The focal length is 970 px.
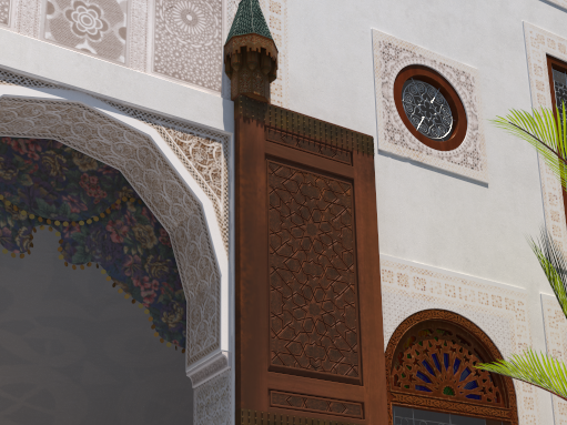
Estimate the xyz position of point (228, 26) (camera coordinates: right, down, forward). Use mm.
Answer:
(-200, -664, 3664)

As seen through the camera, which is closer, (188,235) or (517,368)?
(517,368)

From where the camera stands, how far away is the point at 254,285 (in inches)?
125

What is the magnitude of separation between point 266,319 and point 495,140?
1.58m

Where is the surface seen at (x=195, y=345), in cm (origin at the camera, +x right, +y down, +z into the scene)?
(-30, 45, 327)

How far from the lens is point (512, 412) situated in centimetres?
366

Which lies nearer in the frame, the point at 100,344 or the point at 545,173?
the point at 545,173

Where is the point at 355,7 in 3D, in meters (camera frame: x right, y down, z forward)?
(0.29, -0.82, 4.08)

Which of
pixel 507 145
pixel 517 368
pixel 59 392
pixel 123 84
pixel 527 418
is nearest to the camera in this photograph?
pixel 517 368

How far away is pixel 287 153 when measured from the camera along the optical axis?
3.49m

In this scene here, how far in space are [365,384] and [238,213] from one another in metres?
0.72

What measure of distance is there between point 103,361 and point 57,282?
1.67ft

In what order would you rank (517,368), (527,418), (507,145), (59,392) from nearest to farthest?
1. (517,368)
2. (527,418)
3. (507,145)
4. (59,392)

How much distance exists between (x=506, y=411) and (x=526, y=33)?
6.12 ft

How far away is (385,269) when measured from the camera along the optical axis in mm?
3603

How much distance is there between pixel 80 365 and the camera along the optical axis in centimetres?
530

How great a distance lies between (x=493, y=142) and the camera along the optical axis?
13.8 ft

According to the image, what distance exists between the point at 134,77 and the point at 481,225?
60.2 inches

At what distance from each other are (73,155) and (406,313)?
131 cm

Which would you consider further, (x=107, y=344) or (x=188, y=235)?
(x=107, y=344)

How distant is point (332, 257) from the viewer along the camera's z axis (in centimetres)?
341

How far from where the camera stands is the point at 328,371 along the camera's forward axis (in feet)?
10.5

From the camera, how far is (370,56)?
4.01 metres
